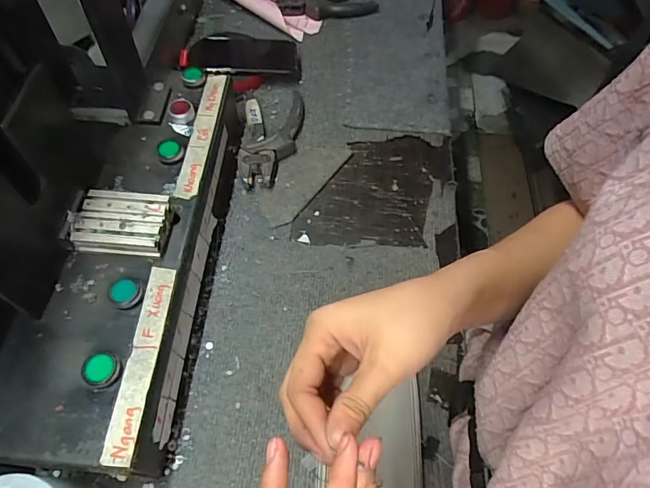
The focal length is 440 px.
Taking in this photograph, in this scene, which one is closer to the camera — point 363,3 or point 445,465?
point 445,465

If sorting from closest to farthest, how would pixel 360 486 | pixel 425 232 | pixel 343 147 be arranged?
pixel 360 486 → pixel 425 232 → pixel 343 147

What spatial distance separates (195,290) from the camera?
45.4 cm

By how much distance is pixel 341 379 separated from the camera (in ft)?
0.973

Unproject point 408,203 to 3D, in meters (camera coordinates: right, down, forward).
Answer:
(0.105, -0.052, 0.569)

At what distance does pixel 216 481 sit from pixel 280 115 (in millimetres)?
461

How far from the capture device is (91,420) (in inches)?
13.43

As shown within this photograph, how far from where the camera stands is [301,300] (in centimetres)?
49.2

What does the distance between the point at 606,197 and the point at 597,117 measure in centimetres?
10.2

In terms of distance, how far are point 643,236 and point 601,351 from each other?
5.7 centimetres

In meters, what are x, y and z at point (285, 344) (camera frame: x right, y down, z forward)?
(-0.042, 0.107, 0.465)

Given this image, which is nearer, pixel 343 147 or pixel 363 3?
pixel 343 147

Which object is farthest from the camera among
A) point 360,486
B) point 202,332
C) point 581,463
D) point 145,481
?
point 202,332

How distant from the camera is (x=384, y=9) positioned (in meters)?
0.771

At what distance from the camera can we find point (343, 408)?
0.799ft

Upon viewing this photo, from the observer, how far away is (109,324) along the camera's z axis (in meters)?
0.375

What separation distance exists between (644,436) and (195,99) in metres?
0.508

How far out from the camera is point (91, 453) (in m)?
0.330

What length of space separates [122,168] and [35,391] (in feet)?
0.755

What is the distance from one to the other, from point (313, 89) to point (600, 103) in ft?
1.380

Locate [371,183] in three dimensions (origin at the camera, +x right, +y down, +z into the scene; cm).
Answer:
(6.0, -7.9, 58.1)

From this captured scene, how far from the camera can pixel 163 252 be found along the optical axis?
414 millimetres
